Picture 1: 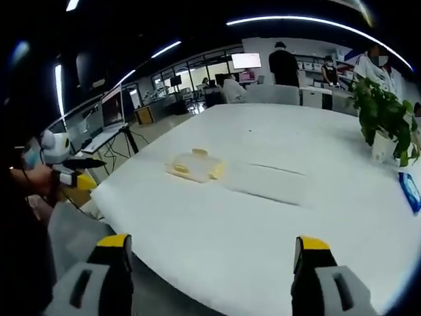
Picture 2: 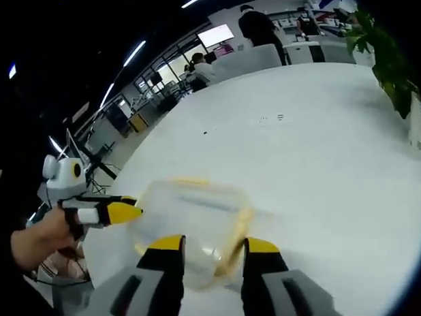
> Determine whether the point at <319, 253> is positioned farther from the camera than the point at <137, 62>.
Nope
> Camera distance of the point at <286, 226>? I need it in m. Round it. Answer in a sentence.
The camera is separated from the point at <286, 226> by 0.15m.
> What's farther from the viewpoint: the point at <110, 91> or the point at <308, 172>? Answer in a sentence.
Given the point at <110, 91> and the point at <308, 172>, the farther one from the lens is the point at <110, 91>.
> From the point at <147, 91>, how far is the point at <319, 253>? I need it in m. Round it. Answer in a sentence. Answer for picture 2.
The direct distance between the point at <147, 91> and the point at <319, 253> works out to 5.62m.
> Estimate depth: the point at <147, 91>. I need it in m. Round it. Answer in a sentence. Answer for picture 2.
The distance from the camera to the point at <147, 91> is 4.48m.
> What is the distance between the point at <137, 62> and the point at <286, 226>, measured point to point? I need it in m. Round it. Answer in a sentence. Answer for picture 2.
The distance from the point at <137, 62> to the point at <286, 226> is 5.85m.
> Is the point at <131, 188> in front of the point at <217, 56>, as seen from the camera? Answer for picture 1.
Yep
